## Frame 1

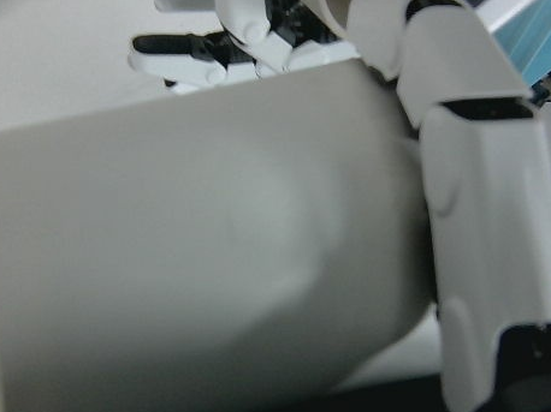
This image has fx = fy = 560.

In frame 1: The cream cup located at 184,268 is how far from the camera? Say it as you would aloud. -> ten centimetres
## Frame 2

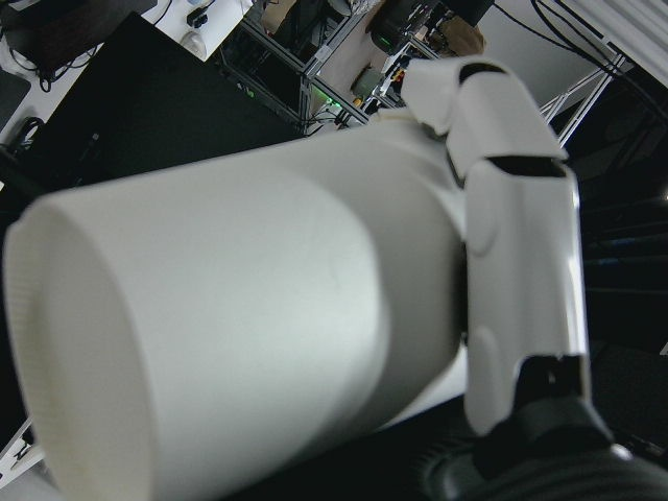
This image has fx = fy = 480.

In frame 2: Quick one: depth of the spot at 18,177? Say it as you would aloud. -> sixty centimetres
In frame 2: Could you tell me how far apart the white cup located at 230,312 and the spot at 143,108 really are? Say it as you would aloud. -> sixty-seven centimetres
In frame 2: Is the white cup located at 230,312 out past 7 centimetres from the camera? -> yes
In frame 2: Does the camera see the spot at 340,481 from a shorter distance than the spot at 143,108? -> yes
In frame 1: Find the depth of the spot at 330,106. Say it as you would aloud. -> twelve centimetres
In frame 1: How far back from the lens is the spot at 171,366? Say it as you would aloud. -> ten centimetres
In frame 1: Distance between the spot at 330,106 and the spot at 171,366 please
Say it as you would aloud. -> six centimetres
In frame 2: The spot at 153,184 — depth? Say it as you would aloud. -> eleven centimetres
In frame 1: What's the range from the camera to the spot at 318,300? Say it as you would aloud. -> eleven centimetres
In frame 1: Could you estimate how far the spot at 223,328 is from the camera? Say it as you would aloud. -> ten centimetres
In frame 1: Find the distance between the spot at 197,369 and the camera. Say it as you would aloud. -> eleven centimetres
